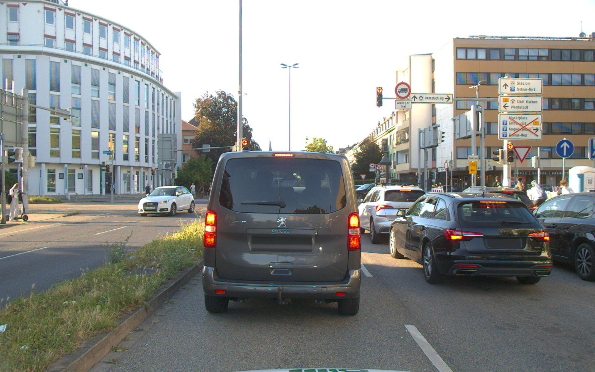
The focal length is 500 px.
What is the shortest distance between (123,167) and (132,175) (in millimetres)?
1730

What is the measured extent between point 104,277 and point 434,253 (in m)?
5.01

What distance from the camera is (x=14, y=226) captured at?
2032 centimetres

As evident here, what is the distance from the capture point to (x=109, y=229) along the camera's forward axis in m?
17.6

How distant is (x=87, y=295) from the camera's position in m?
6.17

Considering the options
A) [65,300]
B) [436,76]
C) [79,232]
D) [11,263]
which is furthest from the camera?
[436,76]

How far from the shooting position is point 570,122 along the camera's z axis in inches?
2388

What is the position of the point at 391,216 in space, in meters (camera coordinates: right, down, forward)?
(2.36, 0.85, 13.19)

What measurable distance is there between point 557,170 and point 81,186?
58.2m

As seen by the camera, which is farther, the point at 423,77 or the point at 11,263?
the point at 423,77

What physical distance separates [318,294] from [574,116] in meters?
64.8

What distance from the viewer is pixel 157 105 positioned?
74009mm

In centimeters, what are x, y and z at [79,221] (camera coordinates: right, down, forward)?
(-988, 164, 2220)

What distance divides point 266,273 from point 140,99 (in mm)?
67358

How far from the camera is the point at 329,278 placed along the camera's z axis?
5507mm

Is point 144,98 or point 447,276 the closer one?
point 447,276

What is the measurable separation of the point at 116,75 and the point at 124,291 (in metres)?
63.4

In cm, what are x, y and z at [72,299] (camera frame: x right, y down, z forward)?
(-262, 127, 571)

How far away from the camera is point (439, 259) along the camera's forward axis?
25.5 ft

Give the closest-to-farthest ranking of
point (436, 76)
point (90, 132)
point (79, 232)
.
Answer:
point (79, 232) → point (90, 132) → point (436, 76)

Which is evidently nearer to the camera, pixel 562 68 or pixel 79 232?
pixel 79 232

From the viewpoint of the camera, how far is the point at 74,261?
10.2m

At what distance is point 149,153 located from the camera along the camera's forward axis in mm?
70609
